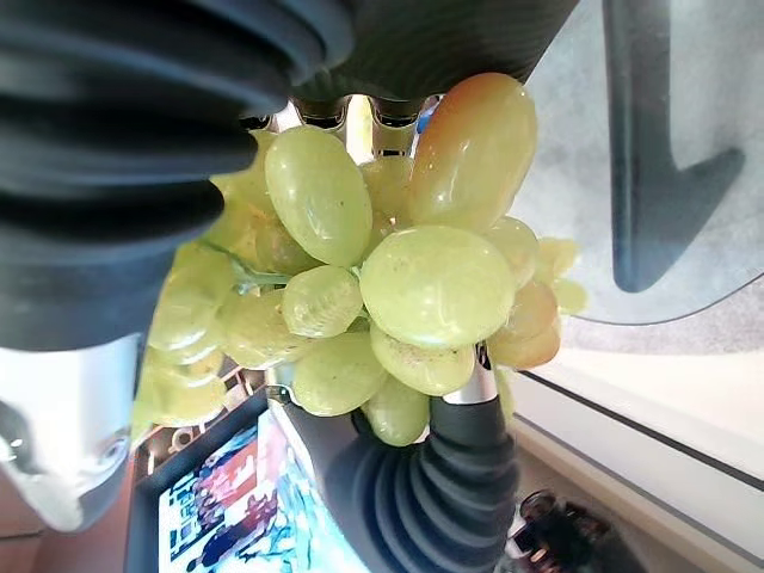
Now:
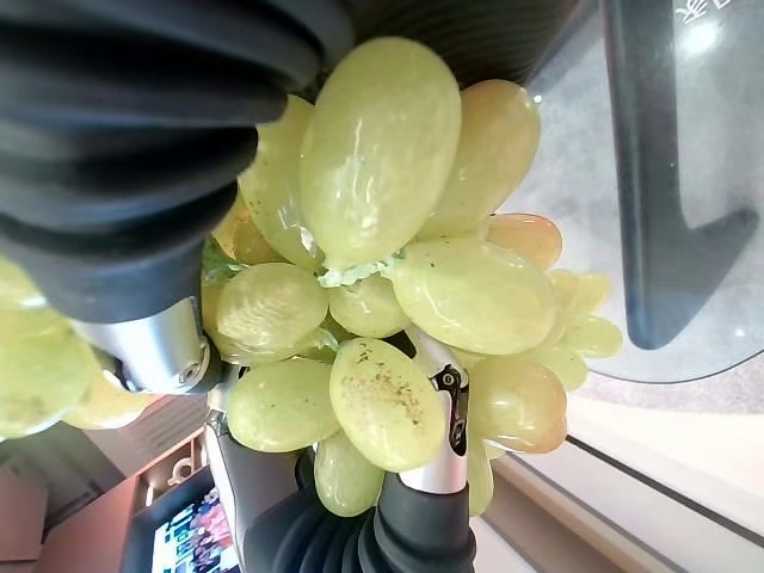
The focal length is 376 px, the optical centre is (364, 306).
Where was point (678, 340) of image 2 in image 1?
[660, 283]
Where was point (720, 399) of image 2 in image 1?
[696, 341]
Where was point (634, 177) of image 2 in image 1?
[624, 117]
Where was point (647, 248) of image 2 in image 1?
[635, 192]
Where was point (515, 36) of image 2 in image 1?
on the gripper
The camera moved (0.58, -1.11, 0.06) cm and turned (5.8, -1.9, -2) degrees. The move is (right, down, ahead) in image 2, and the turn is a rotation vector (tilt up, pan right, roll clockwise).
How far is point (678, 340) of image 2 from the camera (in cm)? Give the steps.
Match in image 1: (660, 283)
Lens distortion: small
Corrected for the turn = (660, 283) rotated by (-5.8, 1.9, 2) degrees = (681, 332)
Disparity in y = 332 - 340 = -8 px, too small to triangulate
Depth by eye ≈ 56.8 cm
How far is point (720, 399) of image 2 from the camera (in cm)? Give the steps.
Match in image 1: (696, 341)
Lens distortion: small
Corrected for the turn = (696, 341) rotated by (-5.8, 1.9, 2) degrees = (723, 394)
Disparity in y = 394 - 399 = -5 px, too small to triangulate
Depth by eye ≈ 93.2 cm
